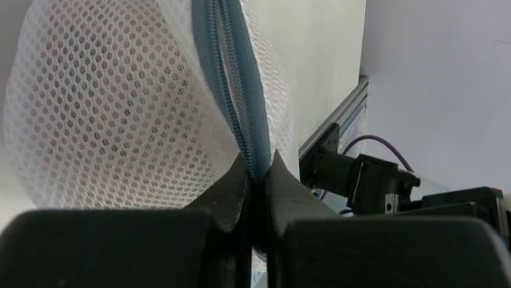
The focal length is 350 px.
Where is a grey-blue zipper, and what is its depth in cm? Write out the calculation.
Pixel: (229, 44)
Edge pixels: (200, 63), (253, 50)
Size in pixels = √((253 − 200)² + (63 − 50)²) = 55 px
Physical size ≈ 1.9 cm
Depth = focal length × physical size / size in pixels = 350 × 1.9 / 55 = 12.1 cm
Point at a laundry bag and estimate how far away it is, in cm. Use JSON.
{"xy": [106, 86], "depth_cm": 14.0}
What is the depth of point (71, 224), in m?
0.034
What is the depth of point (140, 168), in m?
0.146
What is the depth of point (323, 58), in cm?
51.8
